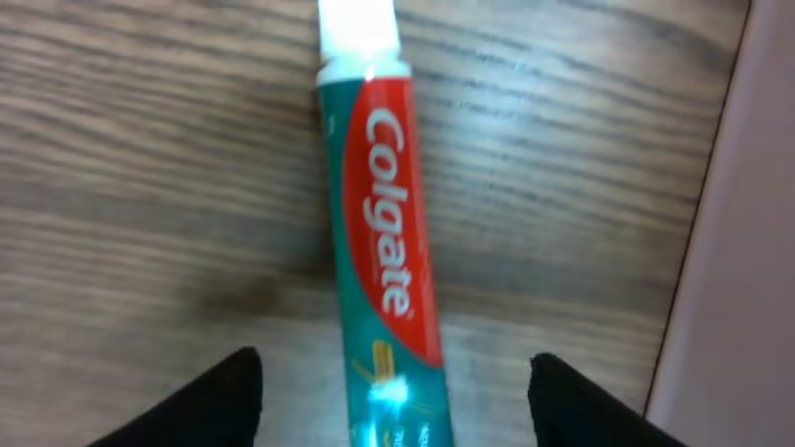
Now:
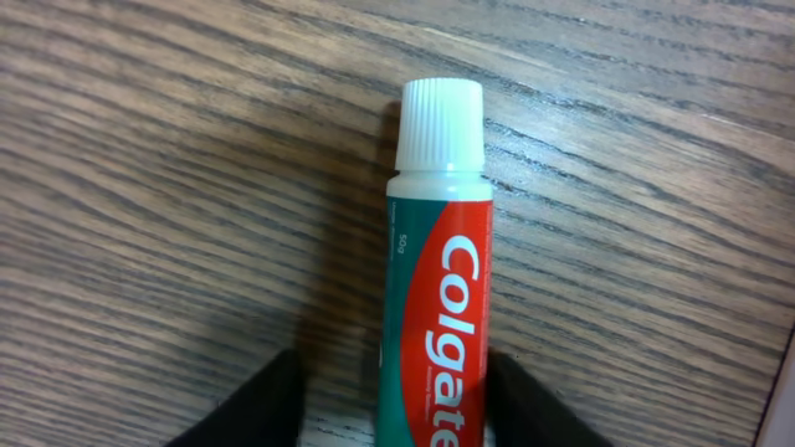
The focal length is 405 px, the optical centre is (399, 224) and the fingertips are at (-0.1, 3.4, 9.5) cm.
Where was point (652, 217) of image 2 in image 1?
[569, 88]
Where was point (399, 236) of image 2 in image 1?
[329, 118]
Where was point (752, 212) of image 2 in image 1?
[660, 72]
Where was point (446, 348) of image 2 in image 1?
[383, 213]
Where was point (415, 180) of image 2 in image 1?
[336, 65]
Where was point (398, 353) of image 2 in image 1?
[343, 223]
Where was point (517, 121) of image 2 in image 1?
[436, 12]
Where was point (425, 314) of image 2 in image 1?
[360, 185]
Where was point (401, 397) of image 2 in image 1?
[352, 263]
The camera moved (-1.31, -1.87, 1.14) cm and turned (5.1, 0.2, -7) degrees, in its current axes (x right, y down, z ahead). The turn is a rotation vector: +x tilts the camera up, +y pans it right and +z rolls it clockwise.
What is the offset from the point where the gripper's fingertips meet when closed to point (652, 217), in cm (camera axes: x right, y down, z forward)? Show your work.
Same point in image 1: (569, 88)
Lens distortion: small
With the camera's turn undone = (569, 88) rotated by (-5.1, -0.2, 7) degrees = (576, 148)
Disparity in x = 576 − 652 = -76 px
Pixels from centre = 576 − 399 = 177 px
Depth = (focal length × move right − pixels from centre × move ahead) ÷ disparity = (405 × (-1.31) − 177 × 1.14) ÷ (-76) = (-530.55 − 201.78) ÷ (-76) = -732.33 ÷ (-76) = 9.6 cm
Right of the camera = (x − centre x) × depth ÷ focal length = (652 − 399) × 9.6 ÷ 405 = 6.0 cm
Down from the camera = (y − centre y) × depth ÷ focal length = (217 − 224) × 9.6 ÷ 405 = -0.2 cm
From the fingertips = (right, down, depth) − fingertips = (6.0, -0.2, 9.6) − (-0.1, 3.4, 9.5) = (6.1, -3.6, 0.1) cm
Between the fingers? no
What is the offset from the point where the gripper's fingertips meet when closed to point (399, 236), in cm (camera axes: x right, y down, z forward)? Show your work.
Same point in image 1: (329, 118)
Lens distortion: small
With the camera's turn undone = (329, 118) rotated by (-5.1, -0.2, 7) degrees = (340, 148)
Disparity in y = 148 − 236 = -88 px
Pixels from centre = 148 − 224 = -76 px
Depth = (focal length × move down − pixels from centre × move ahead) ÷ disparity = (405 × (-1.87) − (-76) × 1.14) ÷ (-88) = (-757.35 − (-86.64)) ÷ (-88) = -670.71 ÷ (-88) = 7.6 cm
Right of the camera = (x − centre x) × depth ÷ focal length = (399 − 399) × 7.6 ÷ 405 = 0.0 cm
Down from the camera = (y − centre y) × depth ÷ focal length = (236 − 224) × 7.6 ÷ 405 = 0.2 cm
From the fingertips = (right, down, depth) − fingertips = (0.0, 0.2, 7.6) − (-0.1, 3.4, 9.5) = (0.1, -3.2, -1.9) cm
Between the fingers? no
